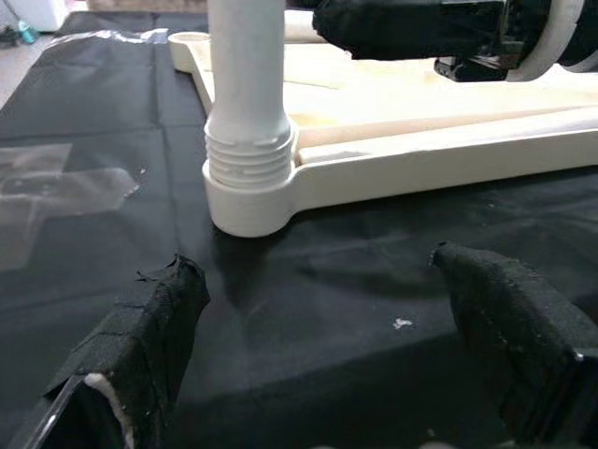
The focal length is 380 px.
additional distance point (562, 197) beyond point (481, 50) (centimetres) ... 12
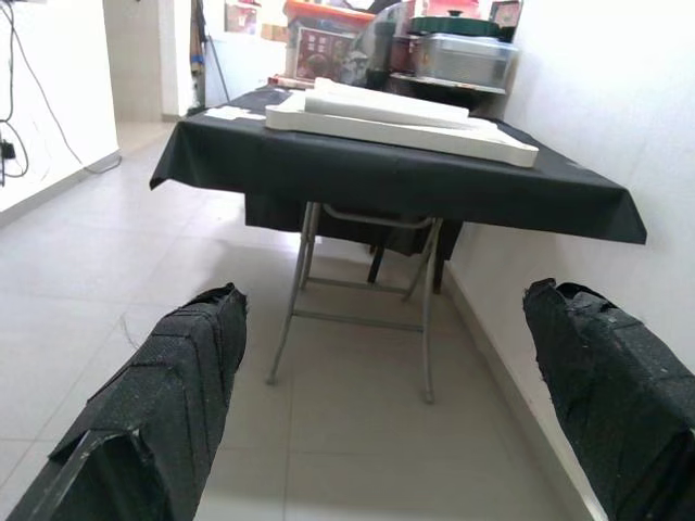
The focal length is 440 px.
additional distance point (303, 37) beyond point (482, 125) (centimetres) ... 79
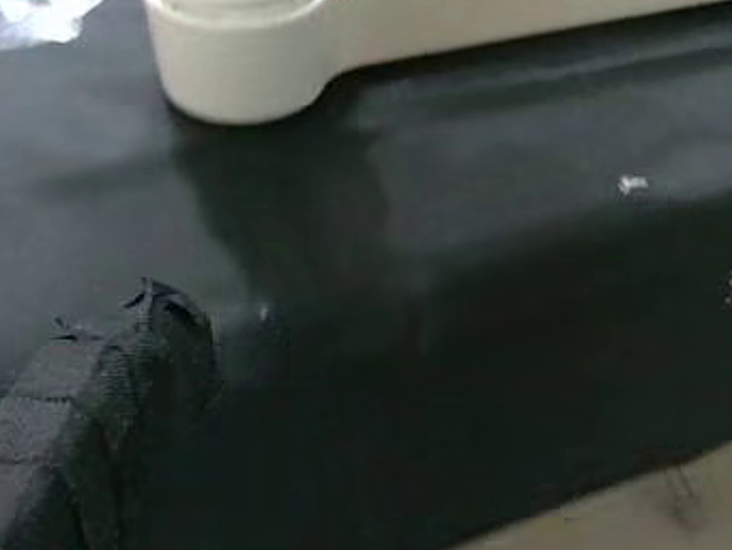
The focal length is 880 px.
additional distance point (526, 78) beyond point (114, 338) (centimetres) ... 19
